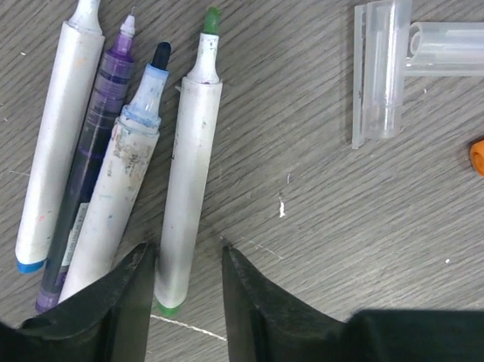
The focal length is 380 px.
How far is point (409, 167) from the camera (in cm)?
13.2
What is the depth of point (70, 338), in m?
0.055
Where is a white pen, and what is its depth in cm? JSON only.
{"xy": [81, 38], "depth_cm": 11.0}
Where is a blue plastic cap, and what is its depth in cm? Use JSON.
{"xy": [25, 268], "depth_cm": 14.4}
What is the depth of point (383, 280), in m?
0.154
